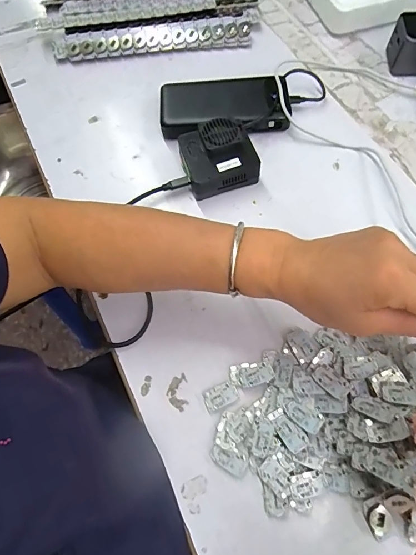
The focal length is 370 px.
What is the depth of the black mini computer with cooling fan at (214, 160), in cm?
41.3
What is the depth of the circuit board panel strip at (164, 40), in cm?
51.1
